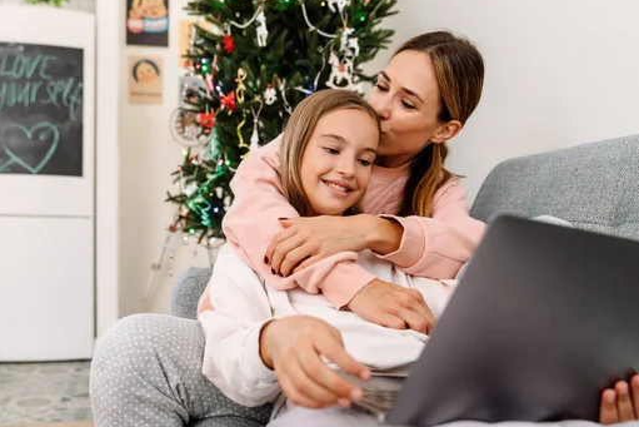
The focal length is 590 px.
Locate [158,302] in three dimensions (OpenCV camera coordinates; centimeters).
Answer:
(-106, 59, 385)

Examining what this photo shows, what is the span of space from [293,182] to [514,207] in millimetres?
542

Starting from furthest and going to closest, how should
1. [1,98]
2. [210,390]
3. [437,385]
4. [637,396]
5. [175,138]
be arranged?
[175,138], [1,98], [210,390], [637,396], [437,385]

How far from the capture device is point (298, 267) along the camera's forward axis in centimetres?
94

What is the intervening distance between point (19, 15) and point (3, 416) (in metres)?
2.08

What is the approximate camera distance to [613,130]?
4.73 feet

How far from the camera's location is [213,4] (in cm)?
228

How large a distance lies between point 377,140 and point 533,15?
94cm

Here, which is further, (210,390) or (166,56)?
(166,56)

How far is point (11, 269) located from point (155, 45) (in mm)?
1628

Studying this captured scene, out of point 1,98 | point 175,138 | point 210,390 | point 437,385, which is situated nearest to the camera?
point 437,385

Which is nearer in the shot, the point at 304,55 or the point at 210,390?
the point at 210,390

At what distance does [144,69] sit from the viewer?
12.3ft

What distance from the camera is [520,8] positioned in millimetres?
1858

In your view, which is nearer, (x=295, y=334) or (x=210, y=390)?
(x=295, y=334)

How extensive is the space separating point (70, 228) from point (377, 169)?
8.22 feet

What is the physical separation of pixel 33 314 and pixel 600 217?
3124mm

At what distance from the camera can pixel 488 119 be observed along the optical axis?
2085 millimetres

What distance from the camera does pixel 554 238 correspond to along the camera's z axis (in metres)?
0.49

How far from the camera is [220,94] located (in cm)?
232

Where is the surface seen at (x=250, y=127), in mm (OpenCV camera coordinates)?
(-275, -344, 2335)

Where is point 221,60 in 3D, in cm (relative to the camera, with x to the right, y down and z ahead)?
(-38, -59, 228)

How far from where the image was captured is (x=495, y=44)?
2.01 metres
